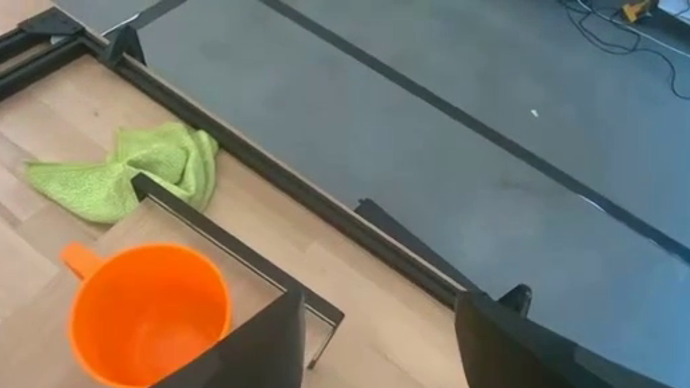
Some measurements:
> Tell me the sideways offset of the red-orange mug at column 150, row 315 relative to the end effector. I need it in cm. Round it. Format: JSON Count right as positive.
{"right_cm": -15}
